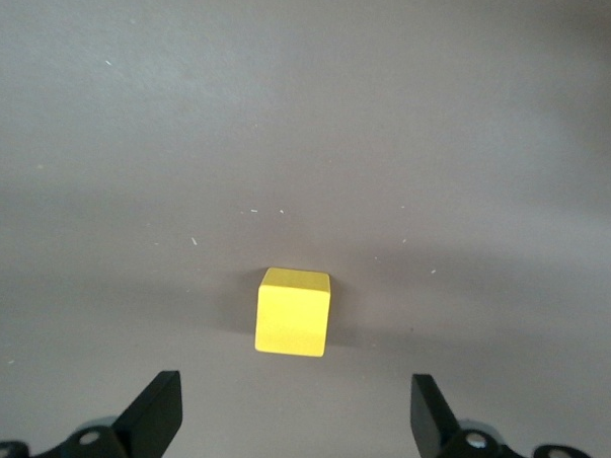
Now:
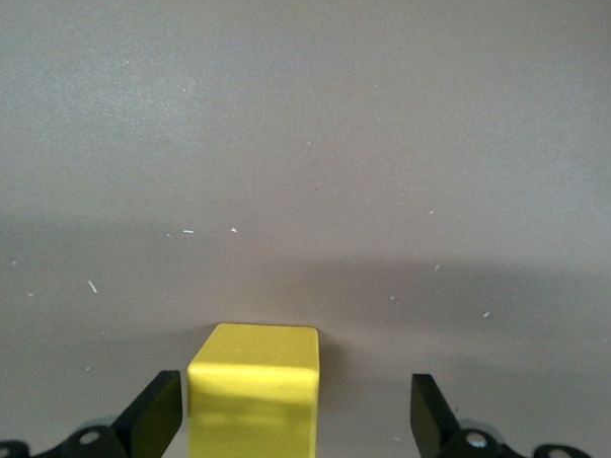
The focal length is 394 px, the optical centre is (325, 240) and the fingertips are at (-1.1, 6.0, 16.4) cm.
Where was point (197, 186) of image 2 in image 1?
[260, 184]
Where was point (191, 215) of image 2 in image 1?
[255, 200]
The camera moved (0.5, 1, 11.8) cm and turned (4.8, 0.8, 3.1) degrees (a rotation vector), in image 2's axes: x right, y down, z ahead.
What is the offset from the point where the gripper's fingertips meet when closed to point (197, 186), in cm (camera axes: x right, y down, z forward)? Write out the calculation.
Same point in image 1: (260, 184)
Lens distortion: small
Corrected for the turn = (260, 184) rotated by (-4.8, -0.8, -3.1) degrees = (253, 221)
Shift in x = 253 − 197 = 56 px
Pixels from centre = 253 − 325 = -72 px
Depth = (focal length × move right − pixels from centre × move ahead) / shift = (394 × 0.5 − (-72) × 11.8) / 56 = (197 − (-849.6)) / 56 = 1046.6 / 56 = 18.7 cm
Right of the camera = (x − centre x) × depth / focal length = (197 − 325) × 18.7 / 394 = -6.1 cm
Down from the camera = (y − centre y) × depth / focal length = (186 − 240) × 18.7 / 394 = -2.6 cm
From the fingertips = (right, down, depth) − fingertips = (-6.1, -2.6, 18.7) − (-1.1, 6.0, 16.4) = (-5.0, -8.6, 2.3) cm
Would closing now pinch that exact spot? no
